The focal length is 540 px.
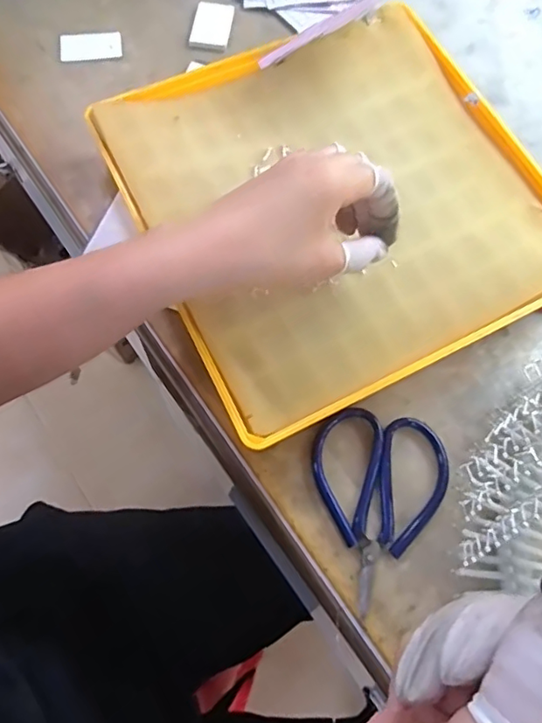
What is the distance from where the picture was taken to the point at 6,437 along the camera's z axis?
1089 mm

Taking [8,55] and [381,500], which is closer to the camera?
[381,500]

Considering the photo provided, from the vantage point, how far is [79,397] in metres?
1.11

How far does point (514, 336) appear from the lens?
0.38m

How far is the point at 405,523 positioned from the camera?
1.076 ft

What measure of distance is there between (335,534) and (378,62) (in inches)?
13.65

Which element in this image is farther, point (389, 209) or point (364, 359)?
point (364, 359)

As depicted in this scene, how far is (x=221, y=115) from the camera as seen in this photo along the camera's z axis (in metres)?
0.39

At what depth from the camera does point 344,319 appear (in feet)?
1.16

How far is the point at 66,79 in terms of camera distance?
17.29 inches

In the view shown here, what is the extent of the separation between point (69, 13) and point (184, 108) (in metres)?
0.17

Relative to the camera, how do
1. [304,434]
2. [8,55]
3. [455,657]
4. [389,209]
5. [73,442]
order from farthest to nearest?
[73,442]
[8,55]
[304,434]
[389,209]
[455,657]

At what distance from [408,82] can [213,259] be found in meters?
0.25

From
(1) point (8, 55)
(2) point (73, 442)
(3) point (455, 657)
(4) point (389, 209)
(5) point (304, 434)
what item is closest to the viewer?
(3) point (455, 657)

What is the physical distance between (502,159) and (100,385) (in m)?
0.91

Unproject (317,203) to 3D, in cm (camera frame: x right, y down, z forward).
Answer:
(2.4, -8.3, 27.7)

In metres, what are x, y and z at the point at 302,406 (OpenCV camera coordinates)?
(0.020, 0.026, 0.331)

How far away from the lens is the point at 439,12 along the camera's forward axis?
0.49 meters

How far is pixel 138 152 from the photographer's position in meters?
0.36

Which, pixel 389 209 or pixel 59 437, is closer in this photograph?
pixel 389 209

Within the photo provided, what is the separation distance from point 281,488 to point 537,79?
0.43 meters

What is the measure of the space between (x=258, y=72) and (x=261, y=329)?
8.42 inches

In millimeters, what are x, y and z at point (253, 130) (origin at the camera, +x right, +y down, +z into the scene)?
(-13, -170, 389)
